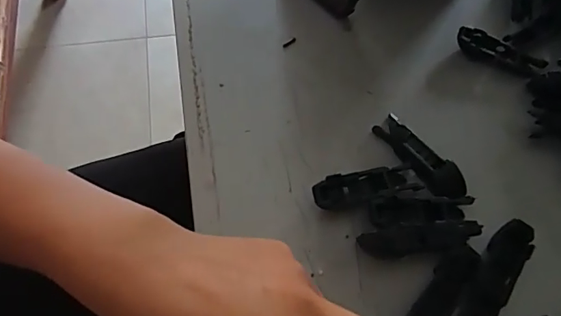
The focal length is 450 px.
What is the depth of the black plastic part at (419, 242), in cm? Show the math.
Opposite edges: (358, 246), (482, 230)
True size ≈ 7.6 cm
Size in pixels = √((482 - 358)² + (246 - 230)²) = 125 px
Distance = focal length × true size / size in pixels = 450 × 7.6 / 125 = 27.4 cm
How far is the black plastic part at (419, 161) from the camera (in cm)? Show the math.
Opposite edges: (385, 118), (462, 198)
True size ≈ 7.6 cm
Size in pixels = √((462 - 385)² + (198 - 118)²) = 111 px
Distance = focal length × true size / size in pixels = 450 × 7.6 / 111 = 30.8 cm
